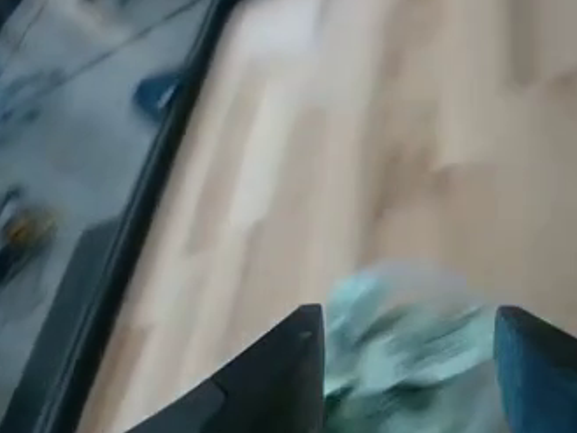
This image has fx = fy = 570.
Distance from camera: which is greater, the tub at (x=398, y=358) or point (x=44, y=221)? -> Point (x=44, y=221).
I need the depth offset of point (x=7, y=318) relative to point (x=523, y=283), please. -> 231.3 centimetres.
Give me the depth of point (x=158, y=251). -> 47.1 centimetres.
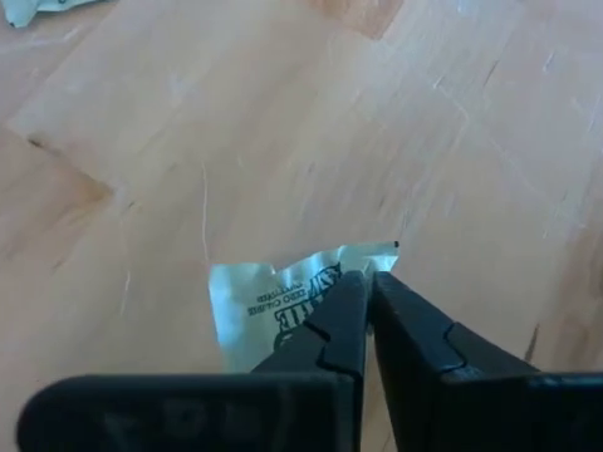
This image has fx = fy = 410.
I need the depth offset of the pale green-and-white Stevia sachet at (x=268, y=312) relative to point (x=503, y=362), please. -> 5.5 centimetres.
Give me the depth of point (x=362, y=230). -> 12.5 centimetres.
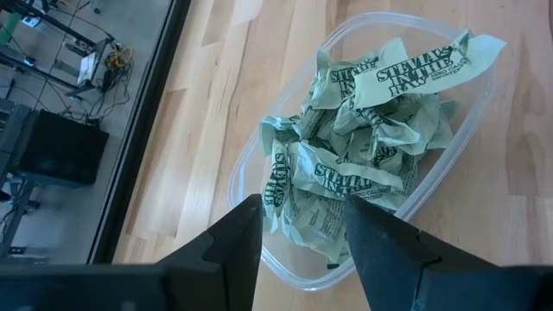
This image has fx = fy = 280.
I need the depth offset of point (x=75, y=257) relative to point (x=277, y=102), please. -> 172.6 centimetres.
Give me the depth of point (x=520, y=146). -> 13.7 centimetres.
